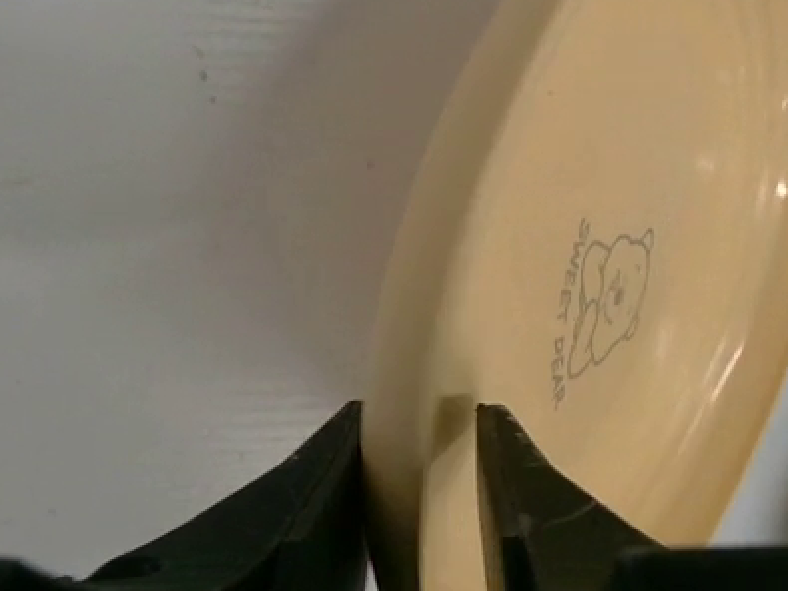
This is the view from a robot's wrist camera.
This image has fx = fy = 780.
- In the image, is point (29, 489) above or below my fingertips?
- Below.
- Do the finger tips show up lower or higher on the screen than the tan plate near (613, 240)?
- Lower.
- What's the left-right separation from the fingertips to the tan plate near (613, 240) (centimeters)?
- Right: 5cm.
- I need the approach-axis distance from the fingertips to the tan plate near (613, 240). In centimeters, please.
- 6cm.
